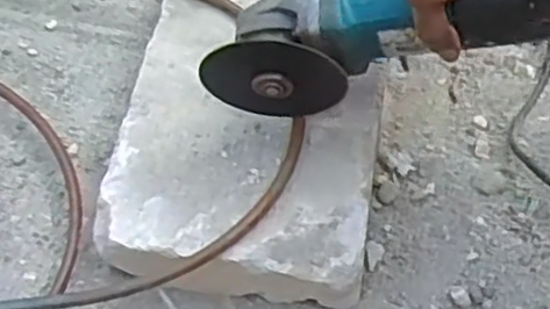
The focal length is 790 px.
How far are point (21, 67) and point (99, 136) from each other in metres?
0.098

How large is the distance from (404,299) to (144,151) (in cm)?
21.9

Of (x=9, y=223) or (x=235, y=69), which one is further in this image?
(x=9, y=223)

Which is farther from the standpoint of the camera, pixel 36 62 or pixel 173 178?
pixel 36 62

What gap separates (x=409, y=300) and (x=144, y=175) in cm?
21.3

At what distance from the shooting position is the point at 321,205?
0.564m

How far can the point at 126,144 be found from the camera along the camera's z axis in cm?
60.3

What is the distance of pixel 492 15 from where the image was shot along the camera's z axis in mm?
500

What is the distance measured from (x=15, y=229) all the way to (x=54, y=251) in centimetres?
3.7

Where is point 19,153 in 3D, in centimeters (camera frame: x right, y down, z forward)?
(-21.2, -0.1, 66.5)

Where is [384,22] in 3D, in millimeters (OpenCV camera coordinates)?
(73, -88, 524)

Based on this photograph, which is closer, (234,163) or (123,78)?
(234,163)

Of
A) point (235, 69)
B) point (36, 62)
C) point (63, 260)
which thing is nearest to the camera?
point (235, 69)

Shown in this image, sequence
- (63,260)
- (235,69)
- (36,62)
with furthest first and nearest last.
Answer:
(36,62), (63,260), (235,69)

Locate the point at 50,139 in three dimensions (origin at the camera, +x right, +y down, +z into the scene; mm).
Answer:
(-187, -12, 668)

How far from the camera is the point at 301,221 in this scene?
22.20 inches

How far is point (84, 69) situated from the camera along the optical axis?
71.2 centimetres

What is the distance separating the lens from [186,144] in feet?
1.930

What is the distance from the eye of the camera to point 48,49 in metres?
0.718

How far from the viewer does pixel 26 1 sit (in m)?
0.741

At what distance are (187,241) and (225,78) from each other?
0.384 feet

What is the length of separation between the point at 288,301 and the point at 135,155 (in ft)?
0.520

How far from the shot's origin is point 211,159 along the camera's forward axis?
576 mm
